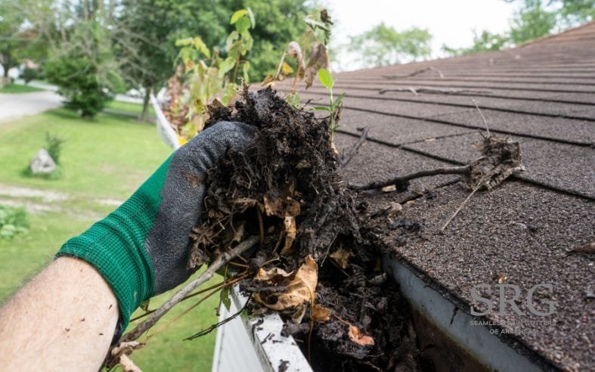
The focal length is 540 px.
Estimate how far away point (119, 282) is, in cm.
45.6
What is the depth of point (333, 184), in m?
0.500
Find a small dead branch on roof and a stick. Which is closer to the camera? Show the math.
Small dead branch on roof: at (407, 178), depth ≈ 56.8 cm
Stick: at (190, 289), depth ≈ 46.5 cm
Depths: 46.5 < 56.8
Closer to the camera: stick
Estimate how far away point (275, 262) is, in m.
0.488
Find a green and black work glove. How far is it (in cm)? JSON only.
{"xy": [156, 221], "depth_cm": 48.4}
